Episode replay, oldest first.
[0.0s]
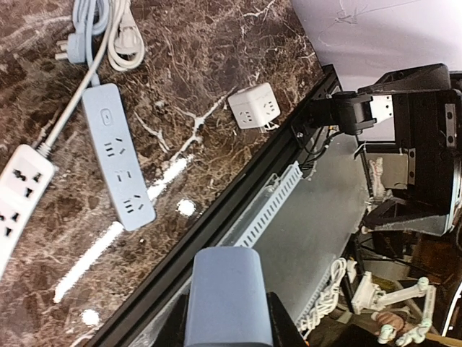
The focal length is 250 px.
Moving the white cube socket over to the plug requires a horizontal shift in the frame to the left.
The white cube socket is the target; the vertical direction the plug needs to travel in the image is down.
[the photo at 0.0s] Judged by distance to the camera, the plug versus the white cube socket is closer.
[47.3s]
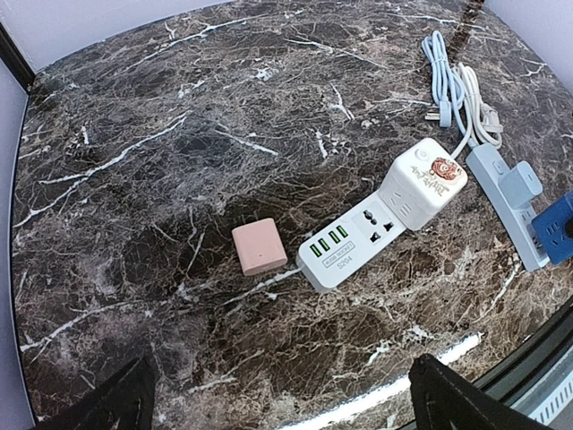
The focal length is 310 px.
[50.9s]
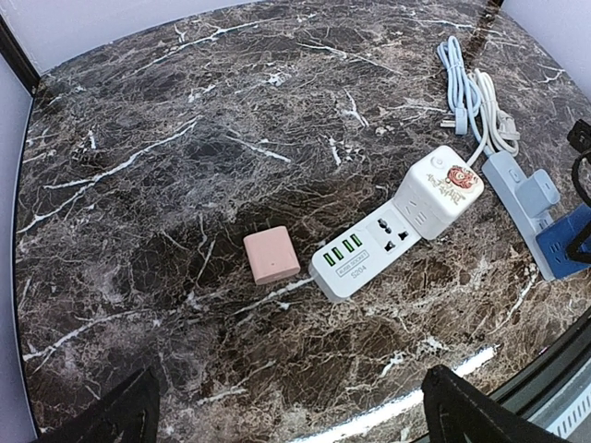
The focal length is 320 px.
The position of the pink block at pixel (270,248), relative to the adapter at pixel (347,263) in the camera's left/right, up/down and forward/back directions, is 0.07 metres left, 0.01 metres up and 0.01 metres forward.
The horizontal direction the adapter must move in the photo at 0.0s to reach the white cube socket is right.
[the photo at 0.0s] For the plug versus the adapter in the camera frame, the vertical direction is up.
